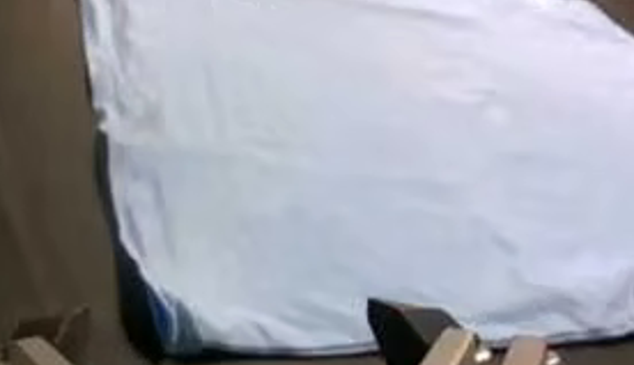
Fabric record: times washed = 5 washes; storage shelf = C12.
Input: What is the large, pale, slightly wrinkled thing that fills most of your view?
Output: It is a piece of pale fabric, white to light blue, with a dark layer showing along its edges.
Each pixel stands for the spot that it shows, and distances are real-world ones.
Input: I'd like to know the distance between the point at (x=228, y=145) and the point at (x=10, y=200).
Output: approx 121 millimeters
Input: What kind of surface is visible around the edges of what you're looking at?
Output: It is a plain, dark brownish surface.
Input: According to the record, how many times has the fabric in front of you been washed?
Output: 5 washes
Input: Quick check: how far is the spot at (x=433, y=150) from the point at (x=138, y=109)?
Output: The distance is about 182 millimeters.
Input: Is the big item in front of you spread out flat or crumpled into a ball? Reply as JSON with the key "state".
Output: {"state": "spread out flat"}
